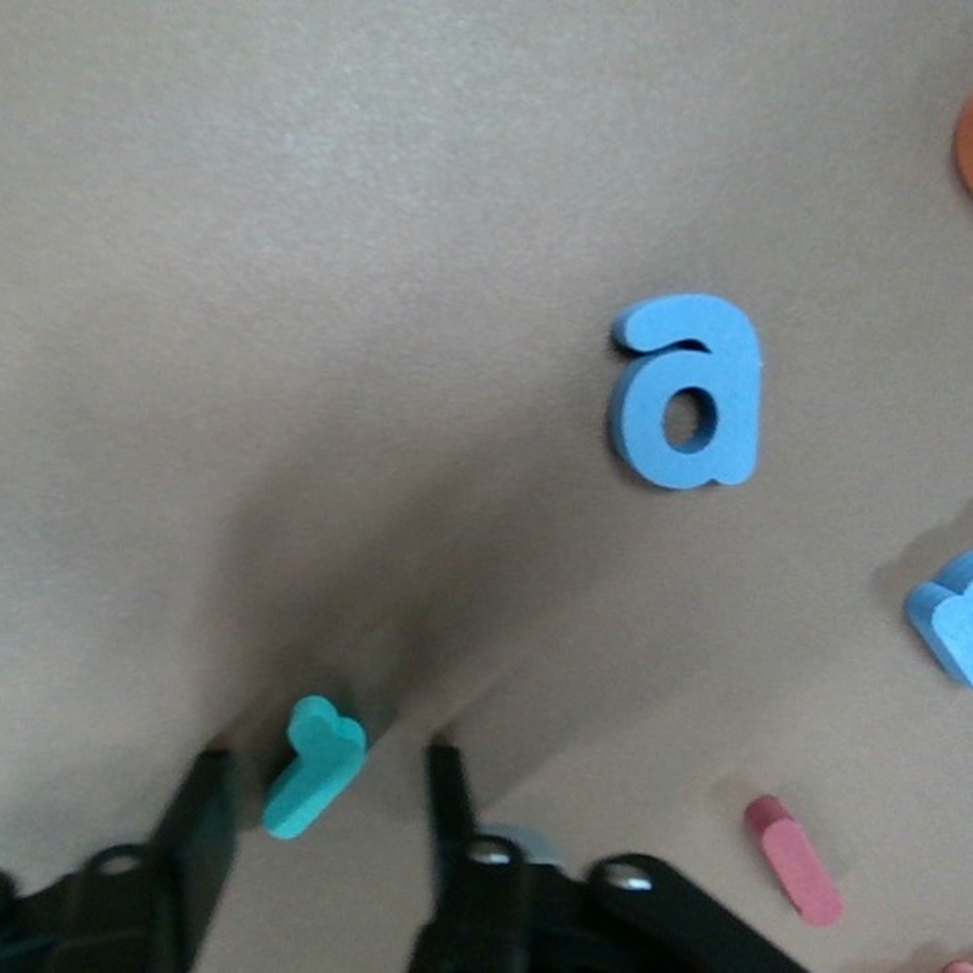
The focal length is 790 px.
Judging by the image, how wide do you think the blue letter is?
roughly 25 mm
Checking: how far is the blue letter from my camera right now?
It's 141 mm away.
